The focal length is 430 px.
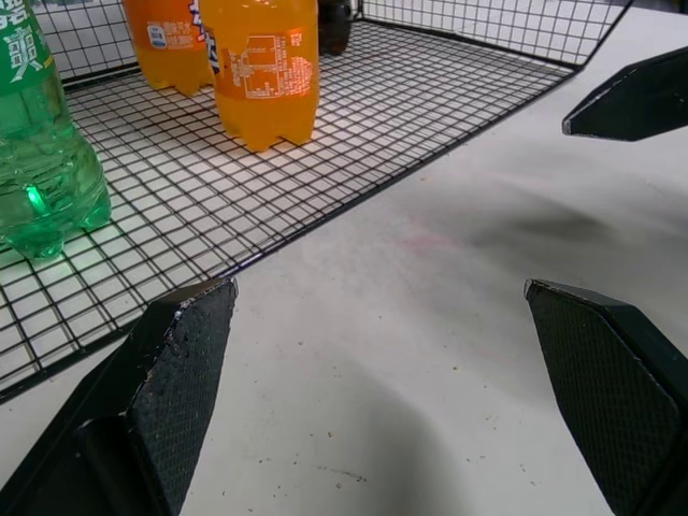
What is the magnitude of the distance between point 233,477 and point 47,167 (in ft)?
0.461

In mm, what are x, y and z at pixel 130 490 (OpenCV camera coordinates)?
(-31, 34, 60)

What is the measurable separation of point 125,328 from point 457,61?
0.352 m

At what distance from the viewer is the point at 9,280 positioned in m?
0.176

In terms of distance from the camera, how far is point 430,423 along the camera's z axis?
13.0 cm

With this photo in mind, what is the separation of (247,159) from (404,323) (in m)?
0.146

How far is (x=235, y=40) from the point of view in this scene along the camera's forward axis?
0.209 meters

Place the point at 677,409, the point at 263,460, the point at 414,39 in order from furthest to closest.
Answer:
the point at 414,39 → the point at 263,460 → the point at 677,409

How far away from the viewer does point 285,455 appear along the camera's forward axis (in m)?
0.123

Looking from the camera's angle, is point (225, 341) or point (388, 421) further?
point (388, 421)

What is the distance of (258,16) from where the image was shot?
204 millimetres

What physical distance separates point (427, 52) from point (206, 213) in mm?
295

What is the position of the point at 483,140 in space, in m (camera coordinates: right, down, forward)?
(0.089, -0.076, 0.267)

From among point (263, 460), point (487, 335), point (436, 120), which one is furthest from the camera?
point (436, 120)

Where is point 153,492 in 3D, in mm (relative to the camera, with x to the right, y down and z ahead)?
(-29, 35, 63)

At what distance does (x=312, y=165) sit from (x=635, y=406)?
207mm

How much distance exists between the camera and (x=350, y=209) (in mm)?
213

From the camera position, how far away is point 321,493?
0.115 metres

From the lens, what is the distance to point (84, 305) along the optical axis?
166 millimetres

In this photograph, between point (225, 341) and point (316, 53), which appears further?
point (316, 53)

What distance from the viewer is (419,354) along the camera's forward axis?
14.9 centimetres

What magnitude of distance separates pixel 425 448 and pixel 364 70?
0.321 meters

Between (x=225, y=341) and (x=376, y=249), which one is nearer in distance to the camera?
(x=225, y=341)
